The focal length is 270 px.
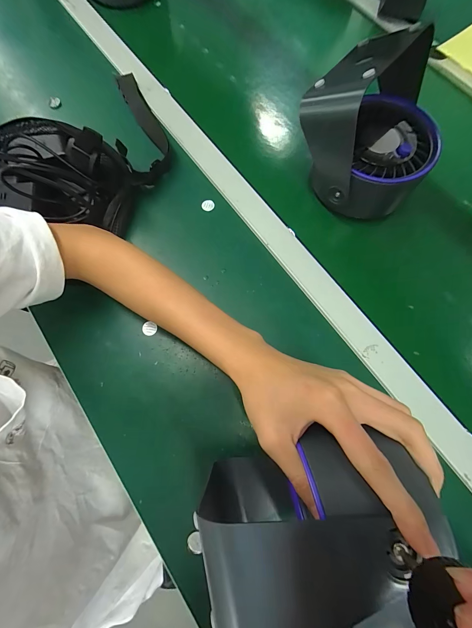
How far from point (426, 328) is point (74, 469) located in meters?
0.508

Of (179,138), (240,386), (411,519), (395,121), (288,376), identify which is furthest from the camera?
(179,138)

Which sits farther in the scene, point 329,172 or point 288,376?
point 329,172

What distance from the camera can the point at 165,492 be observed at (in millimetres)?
282

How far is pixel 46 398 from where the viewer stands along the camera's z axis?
0.318 m

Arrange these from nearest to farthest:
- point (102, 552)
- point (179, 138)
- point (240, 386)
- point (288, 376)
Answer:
point (288, 376), point (240, 386), point (102, 552), point (179, 138)

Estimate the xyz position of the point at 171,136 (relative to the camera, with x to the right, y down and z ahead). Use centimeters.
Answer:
(-10.0, -27.5, 41.4)

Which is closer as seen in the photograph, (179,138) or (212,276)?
(212,276)

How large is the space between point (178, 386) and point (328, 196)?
307 mm

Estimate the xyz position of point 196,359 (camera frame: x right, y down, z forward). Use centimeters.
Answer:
(-4.8, 5.5, 32.2)

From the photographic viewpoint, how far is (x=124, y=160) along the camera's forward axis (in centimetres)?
35.8

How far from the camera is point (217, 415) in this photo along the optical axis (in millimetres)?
309

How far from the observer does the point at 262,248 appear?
1.185 ft

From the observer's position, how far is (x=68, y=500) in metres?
0.318

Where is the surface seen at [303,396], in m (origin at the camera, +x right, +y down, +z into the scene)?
(0.045, 0.056, 0.181)

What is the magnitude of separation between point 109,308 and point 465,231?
48.8 cm

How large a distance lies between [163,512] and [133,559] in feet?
0.548

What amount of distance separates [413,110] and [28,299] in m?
0.502

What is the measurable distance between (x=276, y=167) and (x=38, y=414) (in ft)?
3.131

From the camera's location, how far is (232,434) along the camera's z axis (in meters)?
0.300

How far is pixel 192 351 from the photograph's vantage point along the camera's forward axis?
32.6 cm

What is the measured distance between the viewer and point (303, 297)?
0.339 metres

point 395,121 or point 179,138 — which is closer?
point 395,121
